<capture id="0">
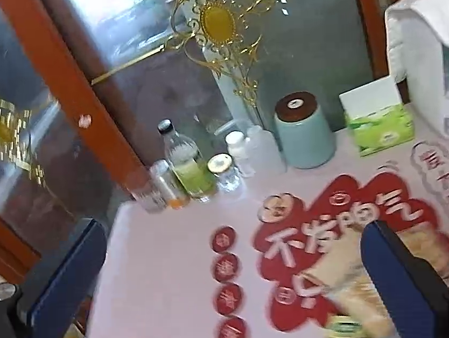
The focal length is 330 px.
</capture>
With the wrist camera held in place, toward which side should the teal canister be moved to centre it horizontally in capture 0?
left

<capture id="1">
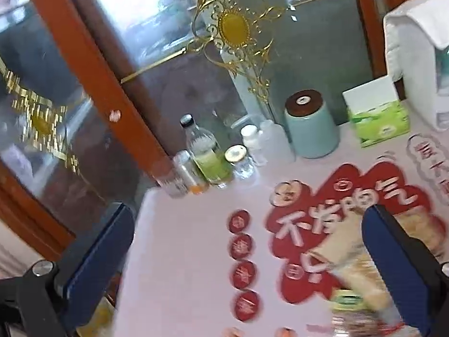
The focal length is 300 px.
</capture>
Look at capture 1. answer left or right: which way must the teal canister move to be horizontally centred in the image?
left

